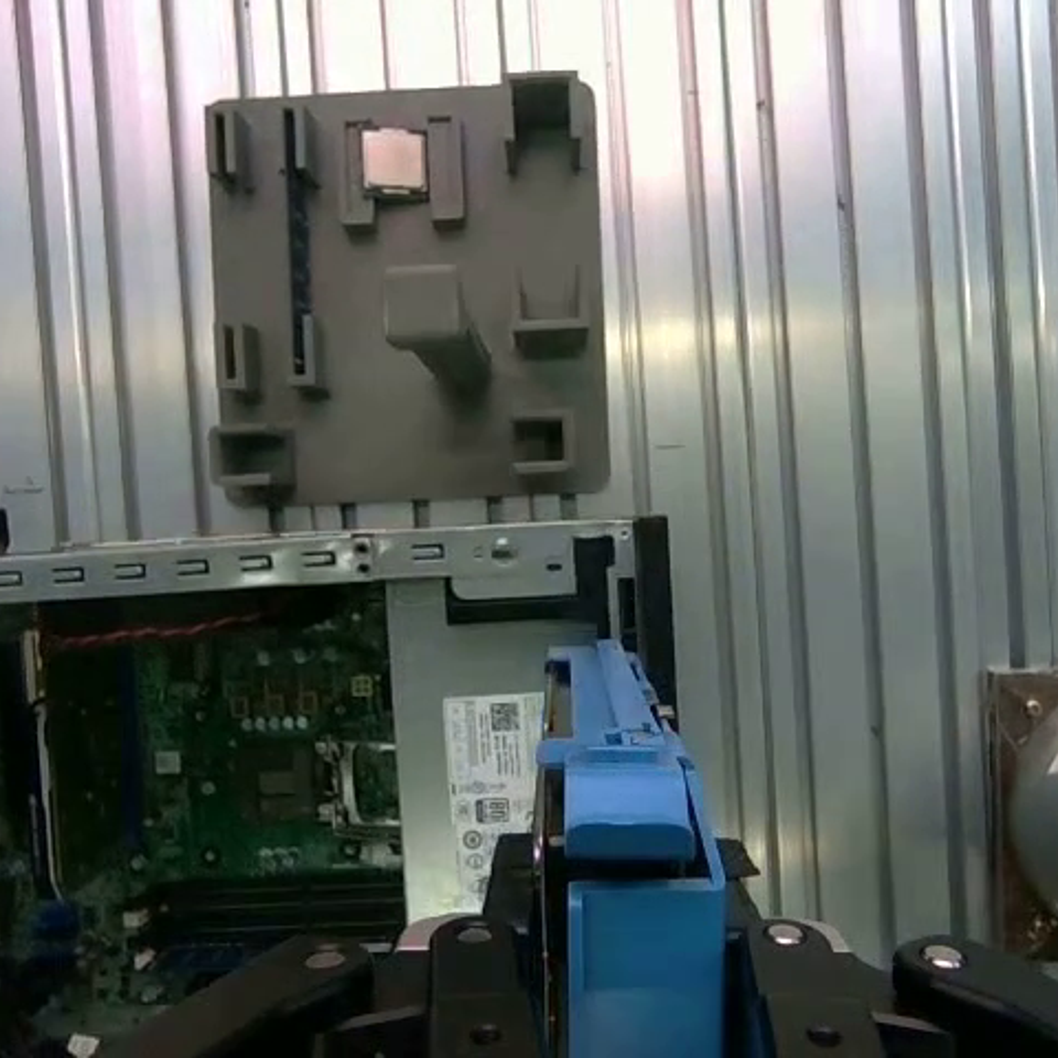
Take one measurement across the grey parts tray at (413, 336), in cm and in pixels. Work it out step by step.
True size ~ 21.9 cm
Edge pixels: (396, 90), (412, 500)
Size in the image = sqrt((412 - 396)**2 + (500 - 90)**2) = 410 px
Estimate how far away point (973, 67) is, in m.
0.466
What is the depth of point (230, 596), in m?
0.316
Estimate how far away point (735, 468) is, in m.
0.471
